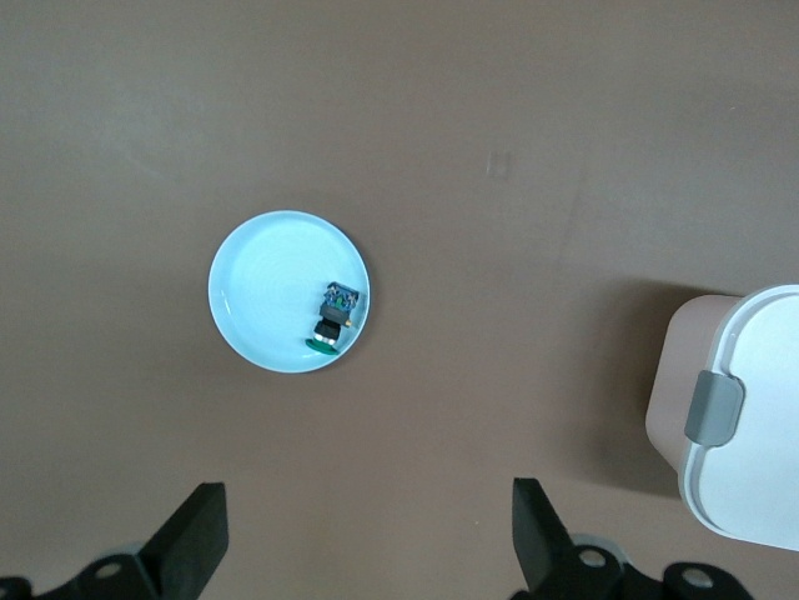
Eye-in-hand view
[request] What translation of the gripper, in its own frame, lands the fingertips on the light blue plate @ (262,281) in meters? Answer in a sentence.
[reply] It's 0.153 m to the left, 0.054 m up and 0.401 m forward.
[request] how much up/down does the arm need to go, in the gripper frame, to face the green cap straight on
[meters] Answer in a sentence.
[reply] You need 0.017 m up.
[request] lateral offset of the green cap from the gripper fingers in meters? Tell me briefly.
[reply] Close to 0.065 m to the left.
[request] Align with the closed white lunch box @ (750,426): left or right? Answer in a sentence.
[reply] The answer is right.
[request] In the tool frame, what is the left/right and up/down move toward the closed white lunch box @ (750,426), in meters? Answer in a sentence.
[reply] The sideways and vertical offset from the gripper's axis to the closed white lunch box @ (750,426) is 0.314 m to the right and 0.066 m down.
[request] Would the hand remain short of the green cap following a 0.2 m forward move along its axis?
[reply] Yes
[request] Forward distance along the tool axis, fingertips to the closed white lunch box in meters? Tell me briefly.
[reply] About 0.251 m, forward only.
